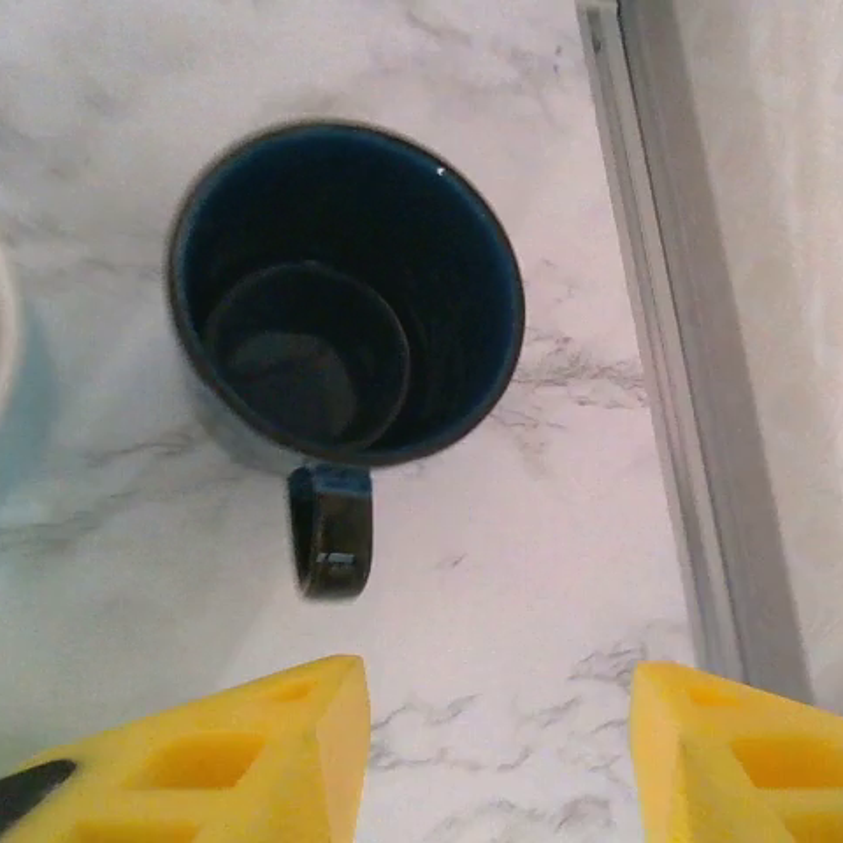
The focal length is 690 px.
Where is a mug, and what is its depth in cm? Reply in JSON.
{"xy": [343, 276], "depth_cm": 24.6}
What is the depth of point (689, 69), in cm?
37.0
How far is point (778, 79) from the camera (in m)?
0.322
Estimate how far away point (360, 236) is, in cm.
21.7
